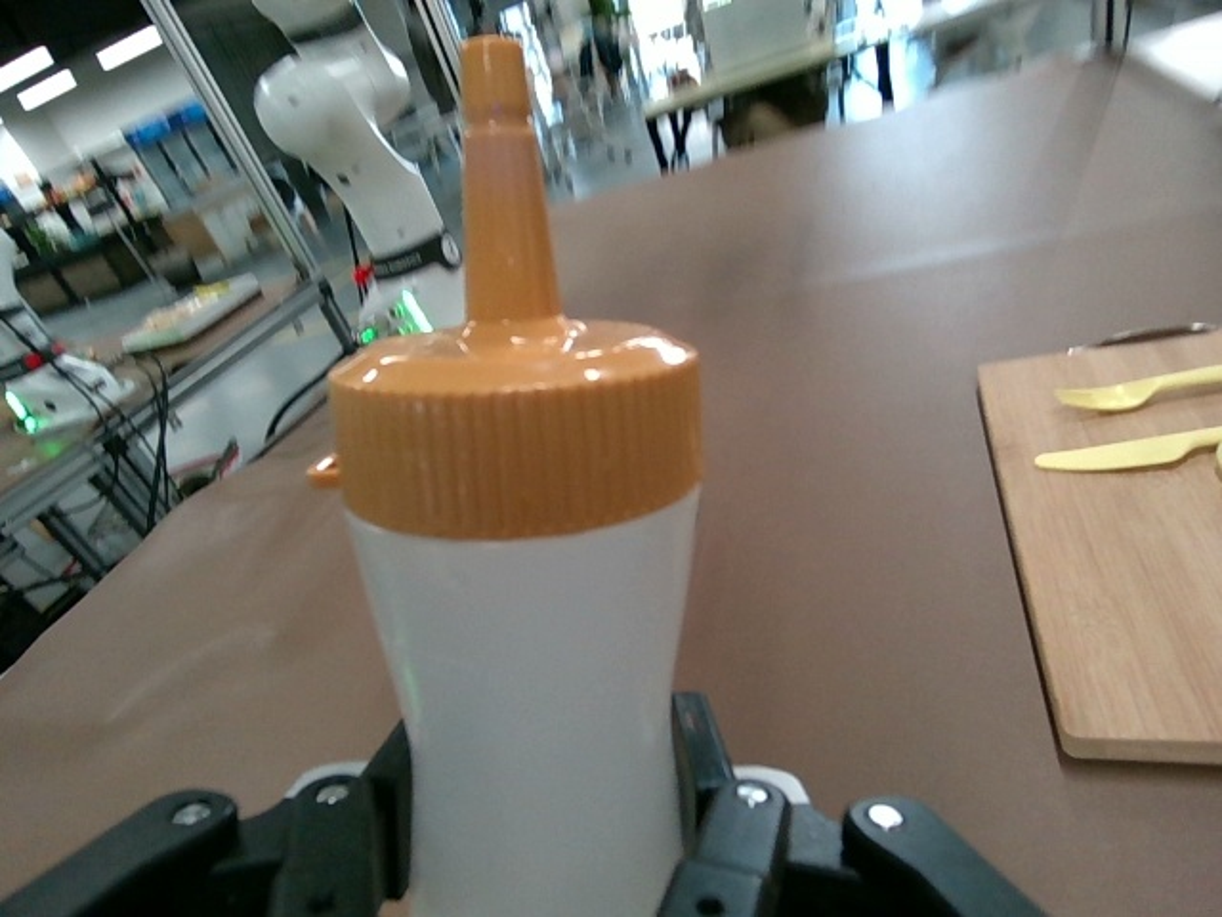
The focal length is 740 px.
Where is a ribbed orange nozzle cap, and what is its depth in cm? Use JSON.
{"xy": [524, 421], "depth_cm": 8.3}
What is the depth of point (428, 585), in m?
0.09
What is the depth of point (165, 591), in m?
0.73
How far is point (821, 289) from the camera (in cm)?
81.8
